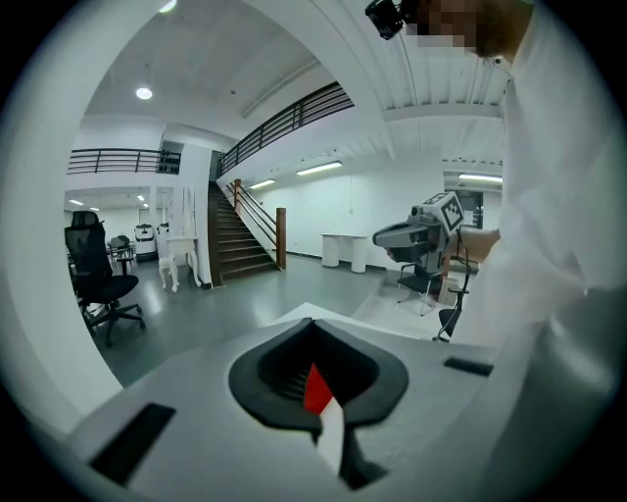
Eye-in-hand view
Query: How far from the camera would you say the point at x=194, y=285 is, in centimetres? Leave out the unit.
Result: 195.4
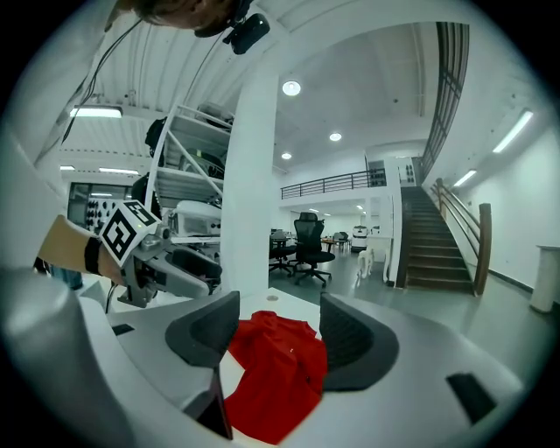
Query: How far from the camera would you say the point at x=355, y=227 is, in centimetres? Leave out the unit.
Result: 473.8
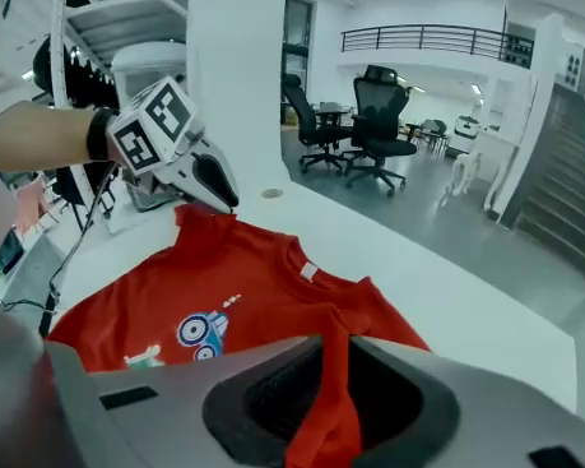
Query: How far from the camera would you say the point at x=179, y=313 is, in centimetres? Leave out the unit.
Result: 22.7
